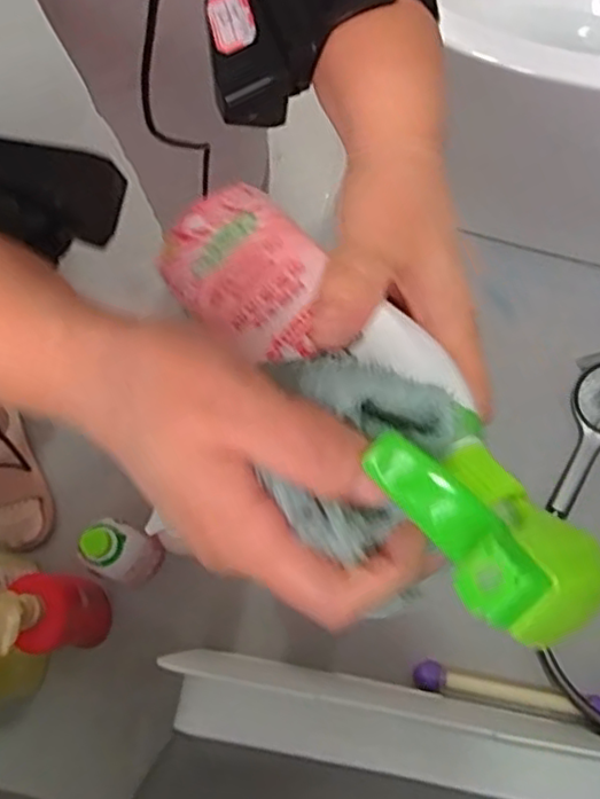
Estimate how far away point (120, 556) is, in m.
0.831
